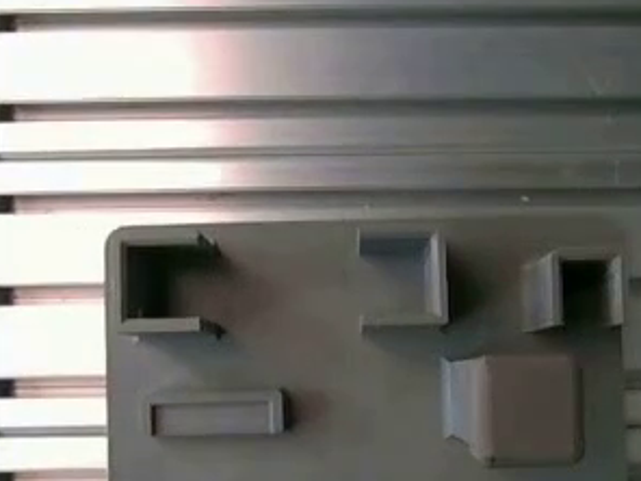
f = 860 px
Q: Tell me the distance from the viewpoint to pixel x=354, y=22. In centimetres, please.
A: The distance between the lens and pixel x=354, y=22 is 38.8 centimetres.
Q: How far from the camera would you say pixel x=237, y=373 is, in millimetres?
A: Seen from the camera, pixel x=237, y=373 lies at a depth of 359 millimetres.
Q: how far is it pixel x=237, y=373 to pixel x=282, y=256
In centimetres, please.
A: The real-world distance between pixel x=237, y=373 and pixel x=282, y=256 is approximately 5.3 centimetres.
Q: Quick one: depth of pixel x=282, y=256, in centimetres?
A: The camera sees pixel x=282, y=256 at a depth of 36.7 centimetres.
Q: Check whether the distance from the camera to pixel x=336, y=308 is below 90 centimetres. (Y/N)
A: Y
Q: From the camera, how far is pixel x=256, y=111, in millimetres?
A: Looking through the camera, pixel x=256, y=111 is about 383 millimetres away.
